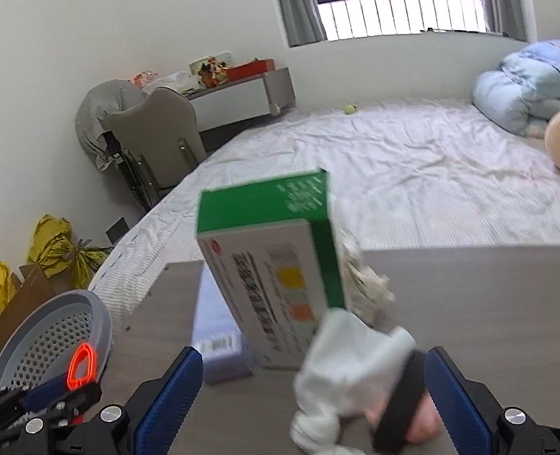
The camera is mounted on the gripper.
Q: Is the spot at (210, 141) more in the foreground than the spot at (278, 165)? Yes or no?
A: No
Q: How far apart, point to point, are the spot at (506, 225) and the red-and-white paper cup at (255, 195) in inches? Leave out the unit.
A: Not in view
